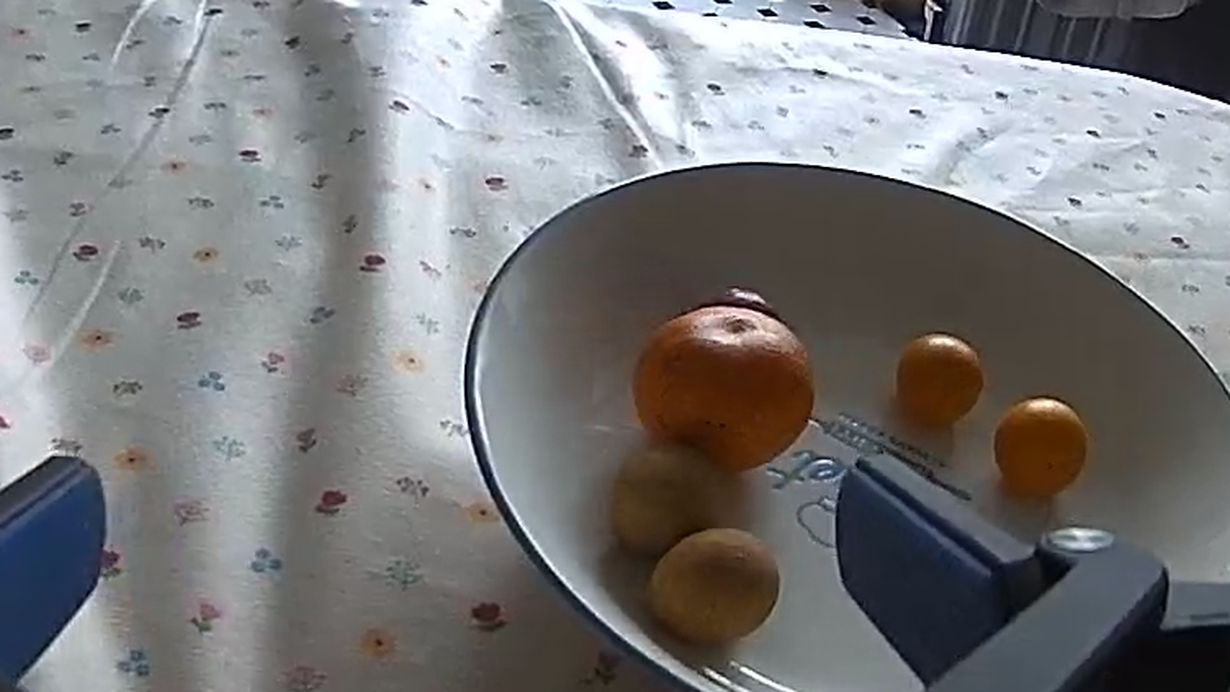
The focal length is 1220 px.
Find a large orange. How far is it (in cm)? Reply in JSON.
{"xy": [722, 377], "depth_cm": 27.9}
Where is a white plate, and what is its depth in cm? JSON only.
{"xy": [867, 265], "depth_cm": 35.0}
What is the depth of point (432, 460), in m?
0.298
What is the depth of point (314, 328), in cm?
33.8
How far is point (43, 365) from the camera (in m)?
0.312
